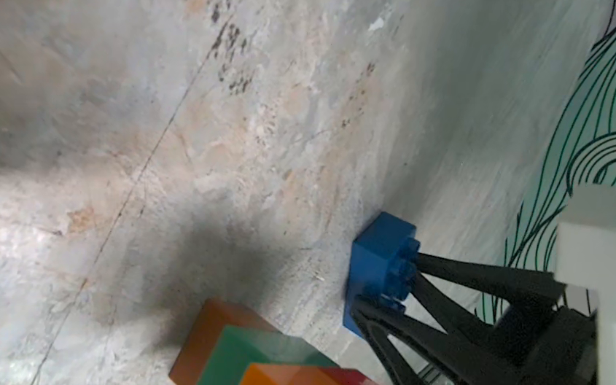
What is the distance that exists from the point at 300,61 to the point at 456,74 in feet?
0.53

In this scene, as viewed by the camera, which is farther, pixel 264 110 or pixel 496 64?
pixel 496 64

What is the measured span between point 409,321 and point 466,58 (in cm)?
14.3

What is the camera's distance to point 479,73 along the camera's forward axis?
344mm

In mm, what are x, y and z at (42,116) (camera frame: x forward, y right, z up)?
(94, -56, 15)

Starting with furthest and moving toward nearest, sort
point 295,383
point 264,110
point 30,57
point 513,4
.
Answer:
point 513,4
point 264,110
point 295,383
point 30,57

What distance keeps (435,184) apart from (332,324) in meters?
0.12

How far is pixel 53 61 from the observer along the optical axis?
0.301 feet

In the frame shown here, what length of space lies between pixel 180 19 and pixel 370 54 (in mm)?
109

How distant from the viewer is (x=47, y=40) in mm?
89

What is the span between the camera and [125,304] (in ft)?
0.46

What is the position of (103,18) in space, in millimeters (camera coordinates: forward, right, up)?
(99, -44, 36)

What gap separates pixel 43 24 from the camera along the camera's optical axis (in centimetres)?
8.7

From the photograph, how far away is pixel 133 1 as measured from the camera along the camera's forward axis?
0.341ft

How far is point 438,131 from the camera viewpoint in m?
0.32

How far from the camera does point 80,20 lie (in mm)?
94

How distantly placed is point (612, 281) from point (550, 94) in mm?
394

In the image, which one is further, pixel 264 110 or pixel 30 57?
pixel 264 110

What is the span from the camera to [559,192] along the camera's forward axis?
745mm

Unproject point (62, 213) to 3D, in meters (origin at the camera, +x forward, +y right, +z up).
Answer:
(0.108, -0.059, -0.005)

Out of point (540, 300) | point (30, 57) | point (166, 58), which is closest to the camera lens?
point (30, 57)

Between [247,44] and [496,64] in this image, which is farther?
[496,64]

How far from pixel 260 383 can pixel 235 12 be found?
0.09 metres
